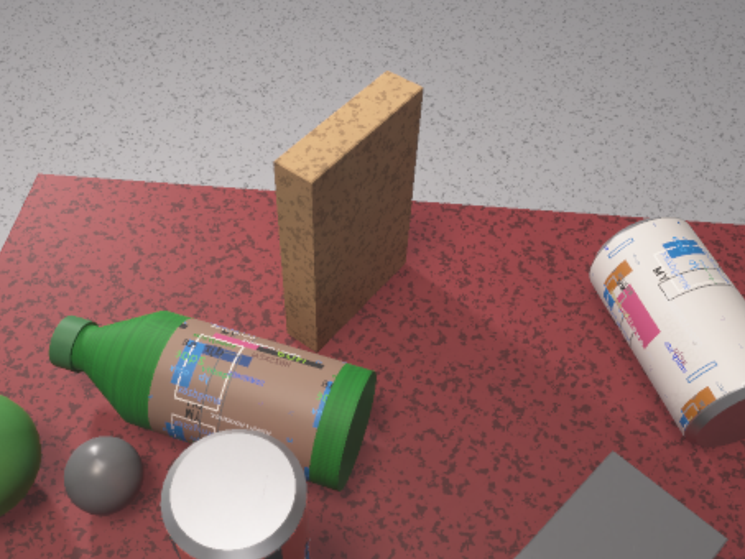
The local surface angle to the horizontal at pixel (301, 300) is 90°.
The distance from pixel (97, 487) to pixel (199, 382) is 71 millimeters.
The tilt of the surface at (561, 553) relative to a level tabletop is 0°.
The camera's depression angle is 50°.
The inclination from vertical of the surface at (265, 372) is 89°.
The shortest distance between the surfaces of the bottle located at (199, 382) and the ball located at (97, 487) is 10 millimeters.
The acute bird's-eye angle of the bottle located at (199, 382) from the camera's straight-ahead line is 75°.
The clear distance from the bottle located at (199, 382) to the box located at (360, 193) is 26 millimeters.
